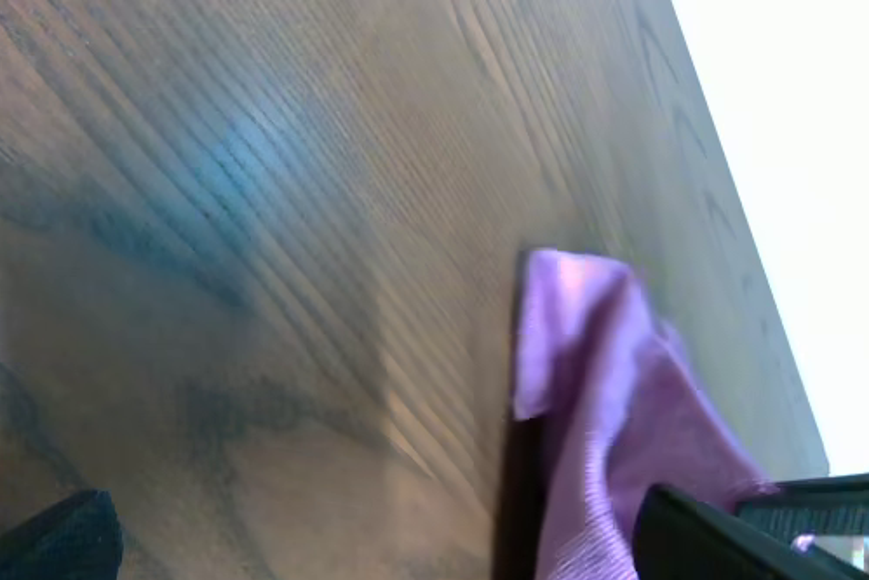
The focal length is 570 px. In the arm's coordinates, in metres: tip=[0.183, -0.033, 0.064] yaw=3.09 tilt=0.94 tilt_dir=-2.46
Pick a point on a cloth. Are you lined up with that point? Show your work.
Cloth: pixel (638, 432)
Where the gripper would land if lowered straight down: (152, 464)
Gap right in the picture: about 0.220 m
Gap up in the picture: about -0.002 m
Picture right, in the arm's axes = (cos(yaw), sin(yaw)) = (cos(3.09), sin(3.09)) = (-0.999, 0.052)
Picture up, in the arm's axes = (-sin(yaw), cos(yaw)) = (-0.052, -0.999)
Move = gap right * picture right + gap up * picture up = 0.220 * (-0.999, 0.052) + (-0.002) * (-0.052, -0.999) = (-0.220, 0.013) m
Target = tip + move = (0.183, -0.033) + (-0.220, 0.013) = (-0.037, -0.020) m
Length of the move = sqrt((-0.220)^2 + 0.013^2) = 0.220 m
Lined up (within 0.02 m)? 0.220 >= 0.02, so no
